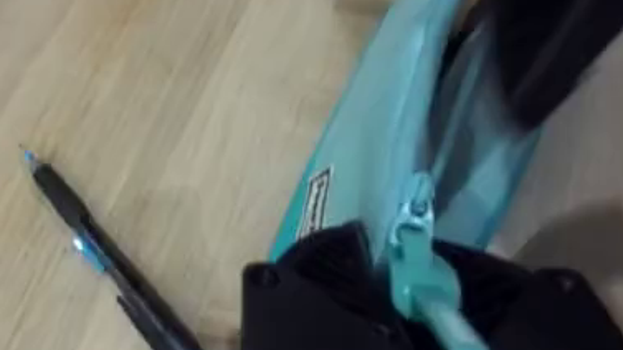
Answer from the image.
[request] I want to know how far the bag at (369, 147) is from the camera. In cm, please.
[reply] Approx. 20.1 centimeters
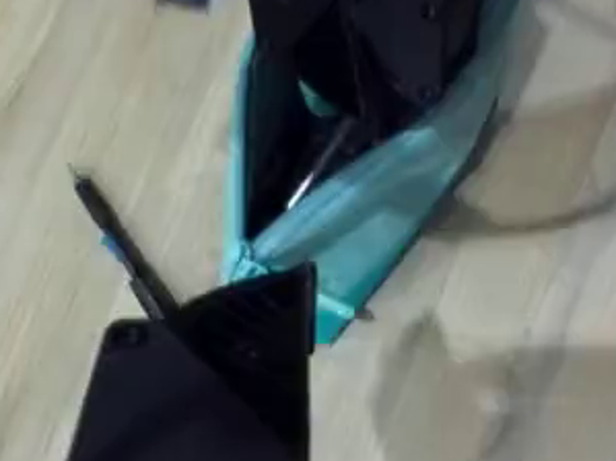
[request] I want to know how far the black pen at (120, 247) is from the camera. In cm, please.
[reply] Approx. 45.5 centimeters
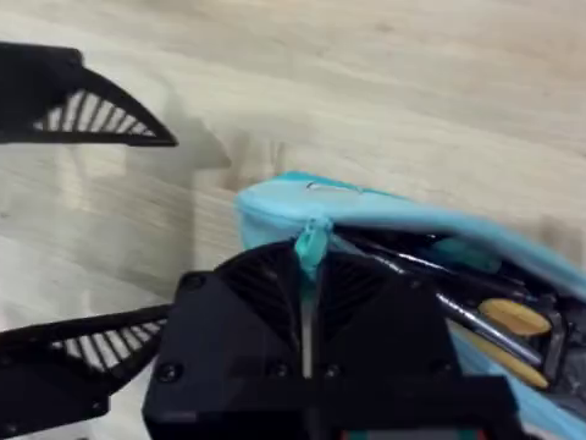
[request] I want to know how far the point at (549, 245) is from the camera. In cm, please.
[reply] Approx. 29.0 centimeters
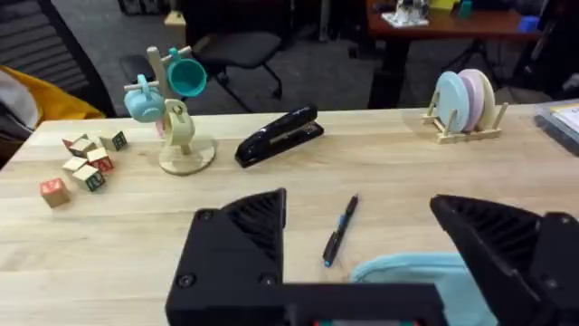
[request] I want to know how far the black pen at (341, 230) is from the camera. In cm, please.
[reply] Approx. 48.0 centimeters
